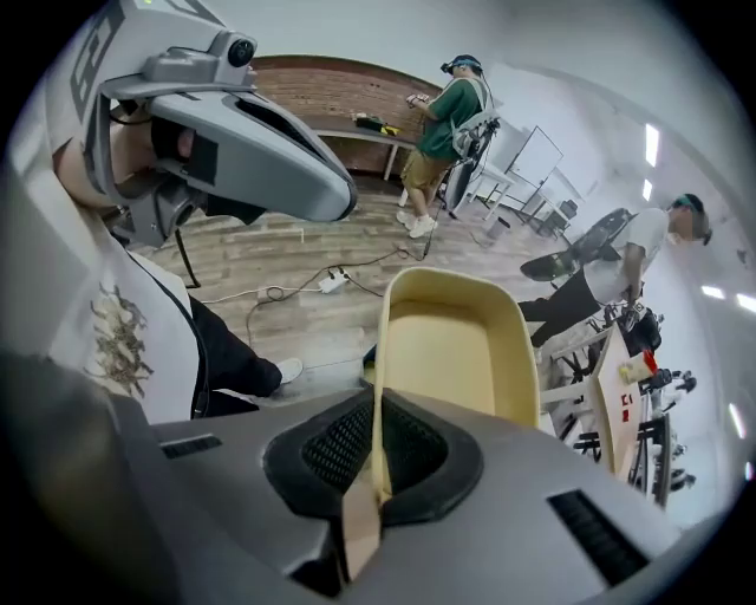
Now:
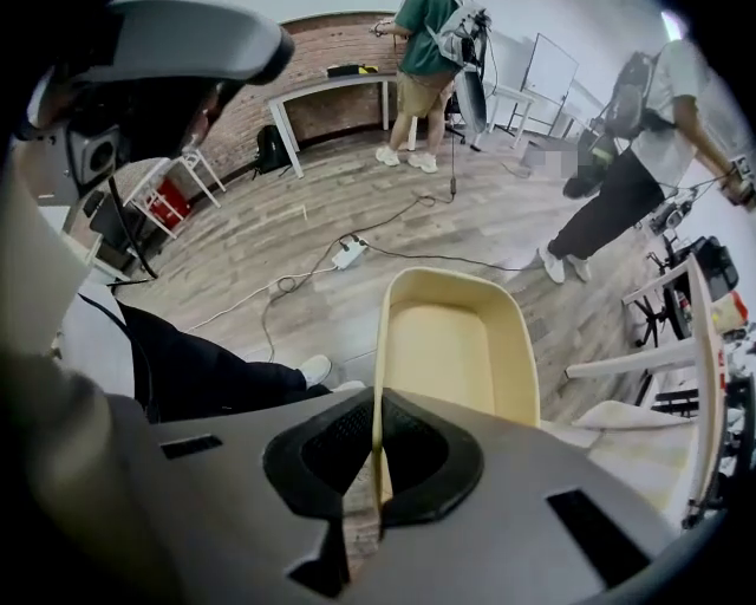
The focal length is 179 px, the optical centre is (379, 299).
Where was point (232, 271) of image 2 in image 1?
[224, 266]
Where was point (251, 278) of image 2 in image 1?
[242, 278]
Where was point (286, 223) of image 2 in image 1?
[284, 240]
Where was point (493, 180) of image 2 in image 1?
[459, 246]
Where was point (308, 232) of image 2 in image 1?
[302, 253]
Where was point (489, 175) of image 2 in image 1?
[457, 241]
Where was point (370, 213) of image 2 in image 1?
[356, 252]
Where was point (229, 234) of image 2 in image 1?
[228, 231]
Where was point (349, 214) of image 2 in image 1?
[339, 248]
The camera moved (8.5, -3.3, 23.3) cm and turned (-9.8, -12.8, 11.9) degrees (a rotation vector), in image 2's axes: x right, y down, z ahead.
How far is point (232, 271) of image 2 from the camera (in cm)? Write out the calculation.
Match in image 1: (224, 266)
Lens distortion: too large to triangulate
Depth ~ 100.5 cm
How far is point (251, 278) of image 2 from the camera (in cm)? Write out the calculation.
Match in image 1: (242, 278)
Lens distortion: too large to triangulate
Depth ~ 97.1 cm
